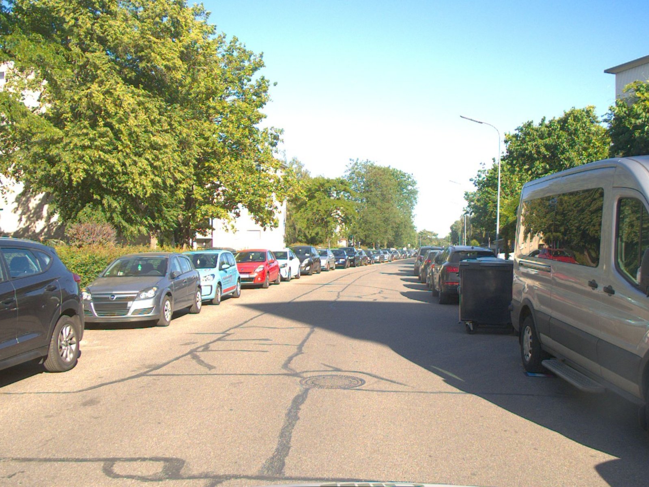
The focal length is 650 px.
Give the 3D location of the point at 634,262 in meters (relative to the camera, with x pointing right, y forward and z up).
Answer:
(2.71, 5.67, -0.16)

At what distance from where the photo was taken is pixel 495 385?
7568 mm

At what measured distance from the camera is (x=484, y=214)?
151 feet

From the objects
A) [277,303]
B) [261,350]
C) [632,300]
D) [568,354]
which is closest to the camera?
[632,300]

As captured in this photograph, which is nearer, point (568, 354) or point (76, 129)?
point (568, 354)

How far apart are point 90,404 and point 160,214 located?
32.3 m

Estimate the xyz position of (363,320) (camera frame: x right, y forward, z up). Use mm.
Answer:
(840, 14042, -1581)

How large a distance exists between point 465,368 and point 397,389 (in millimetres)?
1688

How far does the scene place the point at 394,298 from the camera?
67.0 ft

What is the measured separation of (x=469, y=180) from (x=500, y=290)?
58870 millimetres

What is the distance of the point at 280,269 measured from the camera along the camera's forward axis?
28.2m

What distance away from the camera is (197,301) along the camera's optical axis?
1584 cm

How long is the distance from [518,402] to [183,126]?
3494 cm

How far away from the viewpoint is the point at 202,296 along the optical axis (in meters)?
16.3

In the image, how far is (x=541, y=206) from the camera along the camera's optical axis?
8244mm

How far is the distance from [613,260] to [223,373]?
4.80m

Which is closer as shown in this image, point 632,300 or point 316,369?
point 632,300

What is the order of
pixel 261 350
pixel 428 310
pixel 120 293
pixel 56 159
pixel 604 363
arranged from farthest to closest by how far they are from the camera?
1. pixel 56 159
2. pixel 428 310
3. pixel 120 293
4. pixel 261 350
5. pixel 604 363

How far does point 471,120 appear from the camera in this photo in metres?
38.7

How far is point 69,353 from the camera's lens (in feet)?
28.1

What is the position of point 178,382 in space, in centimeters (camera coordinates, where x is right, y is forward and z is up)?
(-170, 769, -154)

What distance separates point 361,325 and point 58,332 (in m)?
6.40
